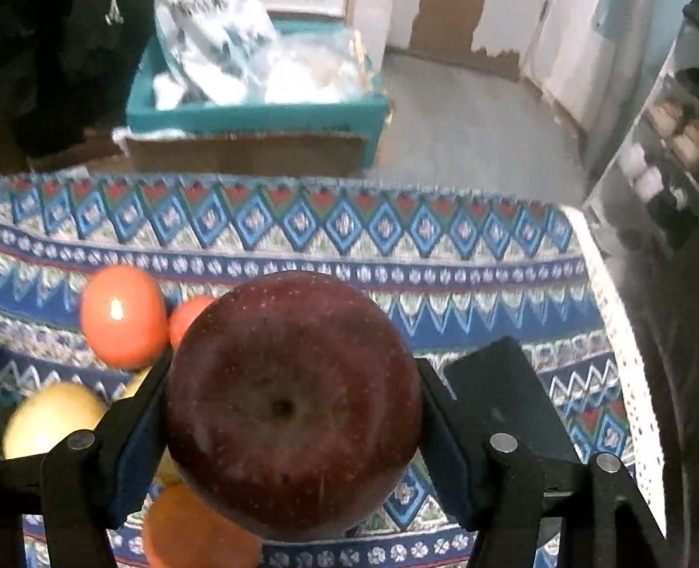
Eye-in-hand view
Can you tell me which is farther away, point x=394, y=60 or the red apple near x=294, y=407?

point x=394, y=60

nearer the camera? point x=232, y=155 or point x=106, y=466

point x=106, y=466

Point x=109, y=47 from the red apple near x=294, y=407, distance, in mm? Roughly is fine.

633

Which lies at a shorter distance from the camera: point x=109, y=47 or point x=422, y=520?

point x=422, y=520

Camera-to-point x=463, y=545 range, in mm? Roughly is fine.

207

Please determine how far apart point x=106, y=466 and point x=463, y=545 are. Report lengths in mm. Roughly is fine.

235

